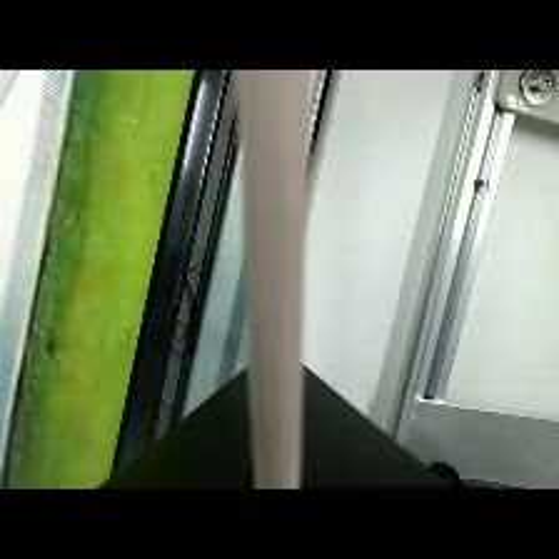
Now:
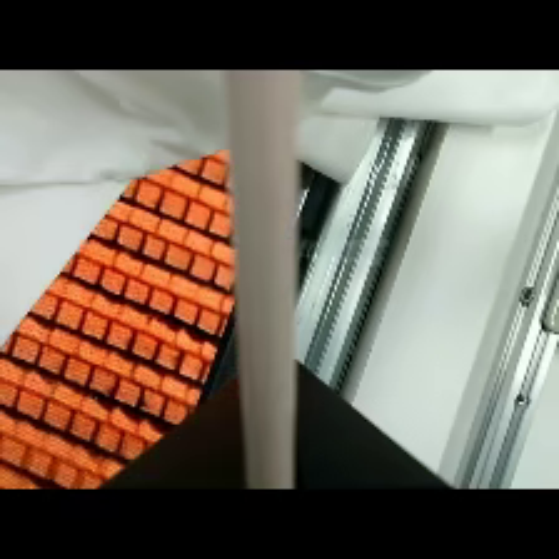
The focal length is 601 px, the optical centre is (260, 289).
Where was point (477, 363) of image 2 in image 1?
[440, 140]
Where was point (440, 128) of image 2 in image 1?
out of view
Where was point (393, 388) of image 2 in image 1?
[354, 173]
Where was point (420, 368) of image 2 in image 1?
[381, 150]
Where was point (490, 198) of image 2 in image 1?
out of view
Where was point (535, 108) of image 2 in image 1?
out of view
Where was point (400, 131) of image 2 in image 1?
out of view
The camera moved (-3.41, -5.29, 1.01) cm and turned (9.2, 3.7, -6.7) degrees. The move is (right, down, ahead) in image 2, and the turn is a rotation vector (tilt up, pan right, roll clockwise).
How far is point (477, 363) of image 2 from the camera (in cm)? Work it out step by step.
Same point in image 1: (440, 140)
Lens distortion: small
Corrected for the turn = (440, 140) rotated by (-9.2, -3.7, 6.7) degrees = (405, 260)
Shift in y = 260 - 363 = -103 px
Pixels from centre = 260 - 289 = -29 px
Depth = (focal length * move down - pixels from centre * move ahead) / shift = (601 * (-5.29) - (-29) * 1.01) / (-103) = (-3179.29 - (-29.29)) / (-103) = -3150 / (-103) = 30.6 cm
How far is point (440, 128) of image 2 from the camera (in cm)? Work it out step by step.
Same point in image 1: out of view, so can't triangulate
Estimated depth ≈ 29.4 cm
